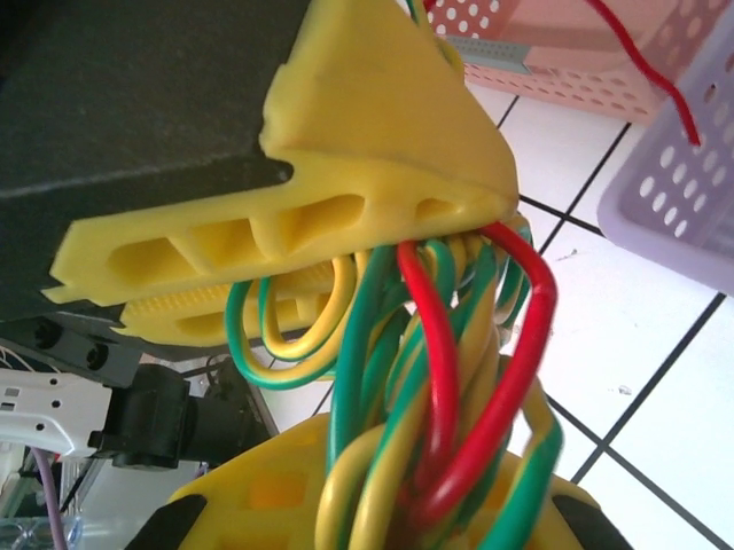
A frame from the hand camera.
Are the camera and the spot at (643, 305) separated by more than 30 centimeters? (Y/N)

N

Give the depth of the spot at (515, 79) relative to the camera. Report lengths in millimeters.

roughly 320 millimeters

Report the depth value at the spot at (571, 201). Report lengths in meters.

roughly 0.295 meters

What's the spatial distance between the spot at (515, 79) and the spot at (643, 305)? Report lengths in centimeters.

roughly 18.0 centimeters

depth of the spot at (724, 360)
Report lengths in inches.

roughly 8.3 inches

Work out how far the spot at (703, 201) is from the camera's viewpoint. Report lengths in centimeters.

roughly 22.2 centimeters

